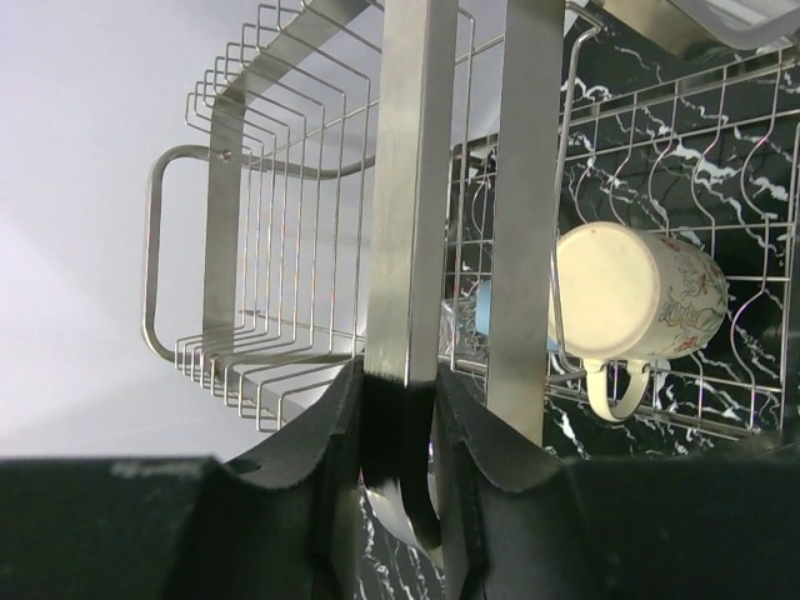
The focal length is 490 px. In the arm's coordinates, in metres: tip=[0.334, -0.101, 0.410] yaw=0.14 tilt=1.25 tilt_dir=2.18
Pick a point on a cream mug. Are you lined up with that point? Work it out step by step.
Cream mug: pixel (643, 294)
Spot straight below the gripper: right of the image
Gap right in the image: about -0.042 m
Gap up in the image: about 0.050 m
Image right, in the arm's axes = (cos(yaw), sin(yaw)) = (cos(0.14), sin(0.14)) = (0.990, 0.140)
Image up, in the arm's axes = (-sin(yaw), cos(yaw)) = (-0.140, 0.990)
Move = gap right * image right + gap up * image up = -0.042 * (0.990, 0.140) + 0.050 * (-0.140, 0.990) = (-0.049, 0.044) m
Goal = tip + move = (0.334, -0.101) + (-0.049, 0.044) = (0.285, -0.057) m
Distance to move = sqrt((-0.049)^2 + 0.044^2) = 0.066 m
Lined up (within 0.02 m)? 0.066 >= 0.02, so no
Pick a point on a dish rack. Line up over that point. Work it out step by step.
Dish rack: pixel (665, 159)
Spot straight below the gripper: right of the image
Gap right in the image: about -0.089 m
Gap up in the image: about 0.207 m
Image right, in the arm's axes = (cos(yaw), sin(yaw)) = (cos(0.14), sin(0.14)) = (0.990, 0.140)
Image up, in the arm's axes = (-sin(yaw), cos(yaw)) = (-0.140, 0.990)
Move = gap right * image right + gap up * image up = -0.089 * (0.990, 0.140) + 0.207 * (-0.140, 0.990) = (-0.117, 0.192) m
Goal = tip + move = (0.334, -0.101) + (-0.117, 0.192) = (0.217, 0.091) m
Distance to move = sqrt((-0.117)^2 + 0.192^2) = 0.225 m
Lined up already (within 0.02 m)? 0.225 >= 0.02, so no
